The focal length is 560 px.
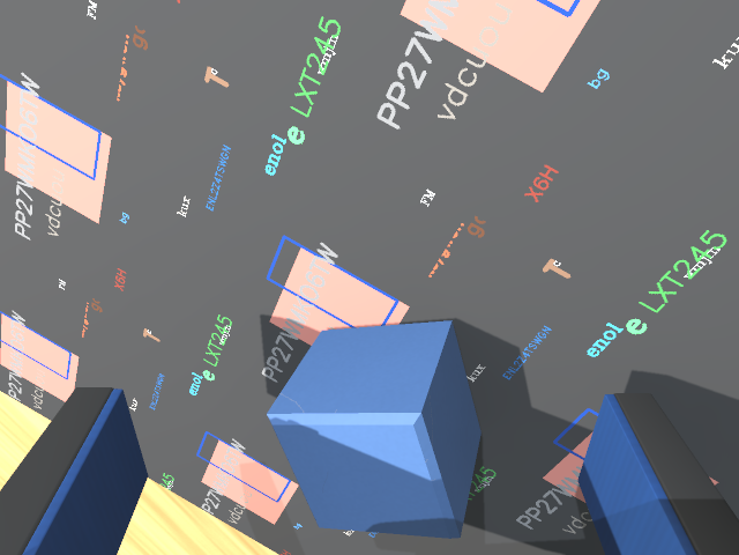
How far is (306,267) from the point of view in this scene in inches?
3.93

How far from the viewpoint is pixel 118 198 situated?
0.105m

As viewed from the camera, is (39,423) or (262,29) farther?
(39,423)

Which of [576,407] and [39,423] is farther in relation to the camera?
[39,423]

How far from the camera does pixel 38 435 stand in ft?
0.613

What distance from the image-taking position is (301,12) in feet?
0.257

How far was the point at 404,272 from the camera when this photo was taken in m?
0.094

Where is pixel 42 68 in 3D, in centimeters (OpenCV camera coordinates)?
(-5.6, -3.6, 9.6)

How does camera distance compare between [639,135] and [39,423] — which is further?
[39,423]

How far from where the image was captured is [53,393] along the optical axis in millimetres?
144

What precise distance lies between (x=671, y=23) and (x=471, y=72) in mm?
24

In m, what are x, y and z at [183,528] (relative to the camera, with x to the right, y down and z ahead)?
(-0.062, 0.084, 0.188)

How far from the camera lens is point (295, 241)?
98 mm

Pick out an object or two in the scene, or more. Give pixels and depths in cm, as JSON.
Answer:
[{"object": "book", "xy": [370, 211], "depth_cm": 9.0}, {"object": "block", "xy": [382, 429], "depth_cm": 7.8}]

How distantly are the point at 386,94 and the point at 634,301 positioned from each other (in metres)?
0.048

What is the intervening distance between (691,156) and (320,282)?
0.060m

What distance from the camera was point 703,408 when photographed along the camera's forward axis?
90 millimetres

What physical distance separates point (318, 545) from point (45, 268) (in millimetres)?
91
